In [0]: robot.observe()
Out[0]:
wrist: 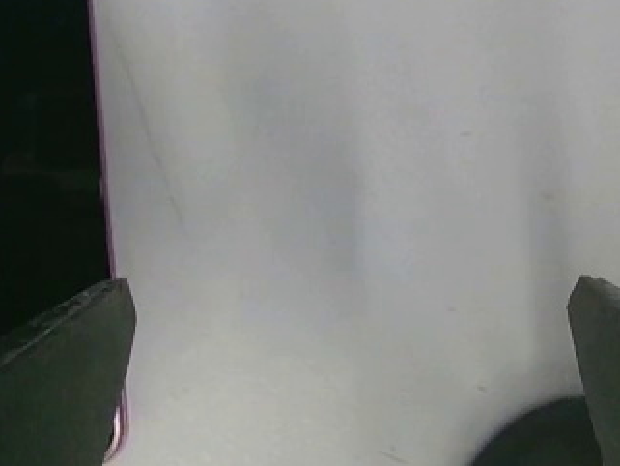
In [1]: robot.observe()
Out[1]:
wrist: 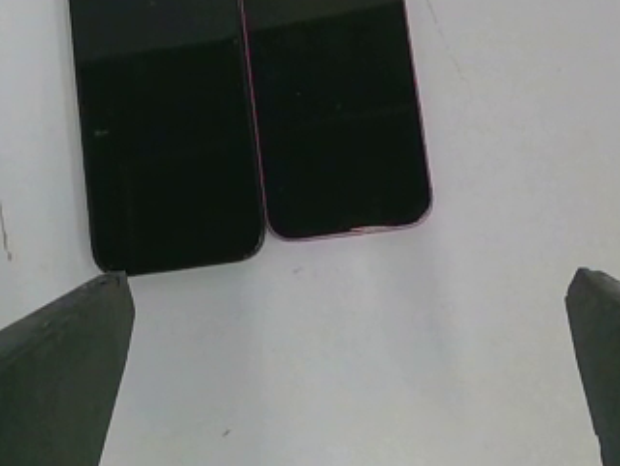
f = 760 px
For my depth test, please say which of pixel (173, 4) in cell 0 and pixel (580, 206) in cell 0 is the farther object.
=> pixel (580, 206) in cell 0
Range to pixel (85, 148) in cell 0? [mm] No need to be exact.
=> 223
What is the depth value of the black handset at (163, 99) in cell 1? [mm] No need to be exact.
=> 331
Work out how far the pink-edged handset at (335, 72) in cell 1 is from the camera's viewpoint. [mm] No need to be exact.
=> 333
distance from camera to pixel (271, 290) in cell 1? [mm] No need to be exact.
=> 324
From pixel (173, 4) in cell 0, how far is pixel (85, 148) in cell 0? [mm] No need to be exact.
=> 51
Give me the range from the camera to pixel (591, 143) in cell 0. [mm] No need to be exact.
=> 286
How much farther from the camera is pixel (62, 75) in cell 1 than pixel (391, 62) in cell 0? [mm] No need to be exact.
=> 81
